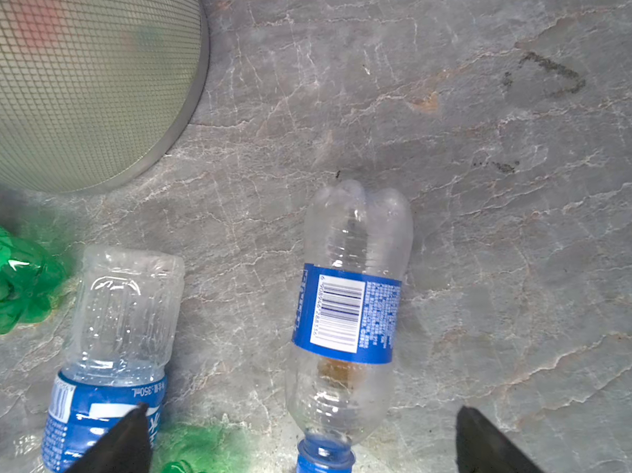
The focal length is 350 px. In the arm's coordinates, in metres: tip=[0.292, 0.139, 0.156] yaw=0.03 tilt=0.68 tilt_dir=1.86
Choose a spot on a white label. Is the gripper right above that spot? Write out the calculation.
White label: at (340, 292)
Going straight down, the gripper lands at: (333, 366)
Offset right in the picture ≈ 0.004 m
Offset up in the picture ≈ 0.035 m
Picture right, in the arm's axes = (cos(yaw), sin(yaw)) = (cos(0.03), sin(0.03)) = (1.000, 0.030)
Picture up, in the arm's axes = (-sin(yaw), cos(yaw)) = (-0.030, 1.000)
Move = offset right · picture right + offset up · picture up = 0.004 · (1.000, 0.030) + 0.035 · (-0.030, 1.000) = (0.003, 0.035) m
New position = tip + move = (0.292, 0.139) + (0.003, 0.035) = (0.295, 0.174) m
Distance to move = √(0.003² + 0.035²) = 0.035 m
Lined up (within 0.02 m)? 0.035 ≥ 0.02, so no
